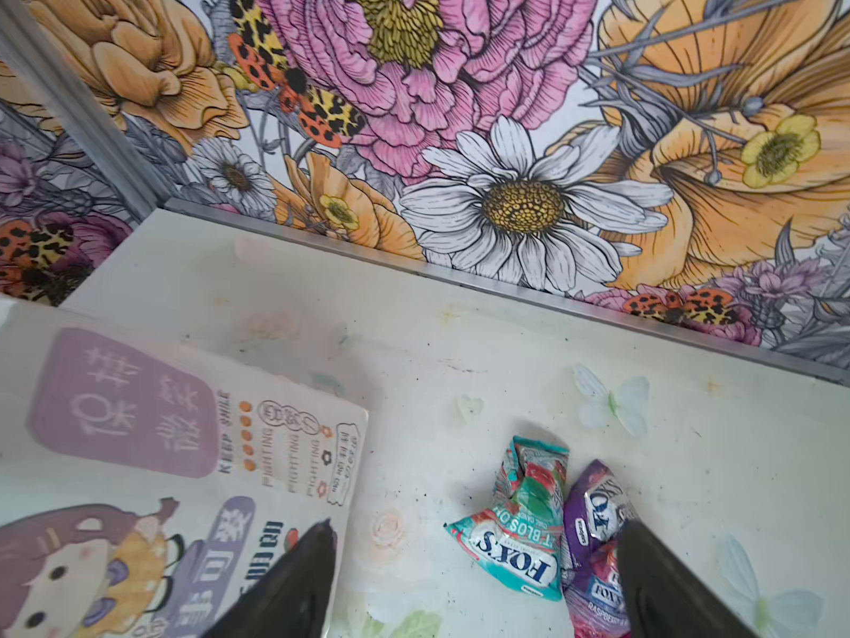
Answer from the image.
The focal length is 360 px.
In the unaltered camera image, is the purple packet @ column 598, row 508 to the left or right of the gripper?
right

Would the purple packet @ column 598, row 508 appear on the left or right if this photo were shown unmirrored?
right

